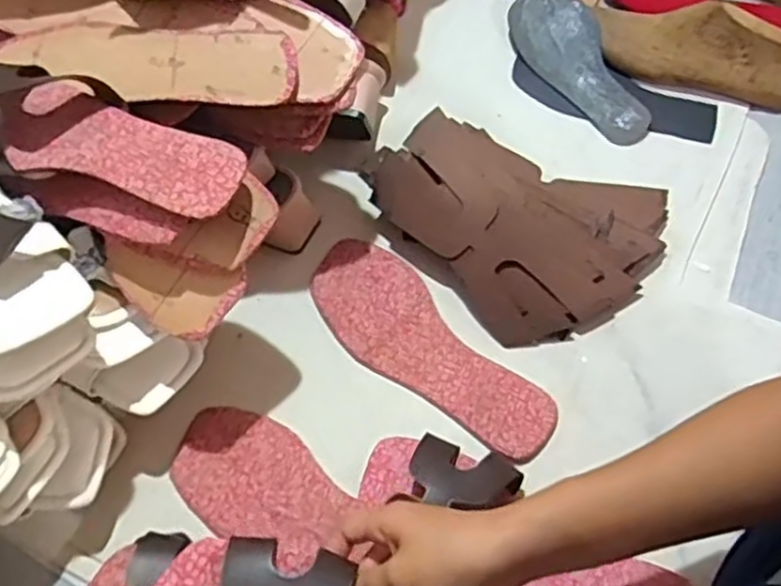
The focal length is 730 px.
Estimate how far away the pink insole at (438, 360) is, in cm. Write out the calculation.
Opposite edges: (324, 257), (536, 456)
Physical span: about 23.6 cm
Apparent span = sqrt((536 - 324)^2 + (456 - 257)^2) = 291 px
Distance = focal length * physical span / apparent span = 730 * 23.6 / 291 = 59.2 cm
